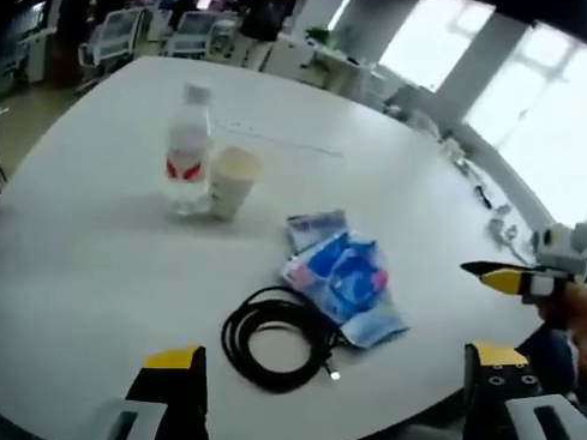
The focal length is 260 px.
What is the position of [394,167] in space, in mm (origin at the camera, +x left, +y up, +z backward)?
(-302, 165, -722)

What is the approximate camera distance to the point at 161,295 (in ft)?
0.813

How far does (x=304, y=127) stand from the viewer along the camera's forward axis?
0.674 m

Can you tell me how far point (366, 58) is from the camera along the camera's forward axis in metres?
3.918

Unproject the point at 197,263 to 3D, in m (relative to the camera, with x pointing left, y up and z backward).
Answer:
(0.118, -0.050, -0.293)

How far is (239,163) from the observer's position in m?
0.327

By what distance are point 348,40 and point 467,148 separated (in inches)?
155.47

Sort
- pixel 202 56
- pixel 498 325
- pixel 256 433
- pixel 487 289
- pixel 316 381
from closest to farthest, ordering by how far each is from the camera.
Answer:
1. pixel 256 433
2. pixel 316 381
3. pixel 498 325
4. pixel 487 289
5. pixel 202 56

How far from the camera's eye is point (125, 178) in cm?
34.0

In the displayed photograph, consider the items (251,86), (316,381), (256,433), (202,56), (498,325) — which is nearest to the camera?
(256,433)

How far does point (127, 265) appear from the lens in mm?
254

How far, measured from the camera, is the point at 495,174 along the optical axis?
1882 millimetres

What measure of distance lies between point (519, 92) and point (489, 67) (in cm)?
49.5

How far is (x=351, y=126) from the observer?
0.828 meters

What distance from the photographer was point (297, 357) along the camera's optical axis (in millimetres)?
251

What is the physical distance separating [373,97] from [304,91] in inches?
88.82

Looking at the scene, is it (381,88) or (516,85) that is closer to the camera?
(516,85)

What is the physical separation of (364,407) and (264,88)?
0.921m

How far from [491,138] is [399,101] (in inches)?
42.57

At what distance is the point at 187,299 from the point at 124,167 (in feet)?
0.861

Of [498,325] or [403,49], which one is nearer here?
[498,325]

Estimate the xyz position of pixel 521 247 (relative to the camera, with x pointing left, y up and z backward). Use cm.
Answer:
(-103.5, -10.4, -81.5)

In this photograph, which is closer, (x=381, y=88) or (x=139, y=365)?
(x=139, y=365)
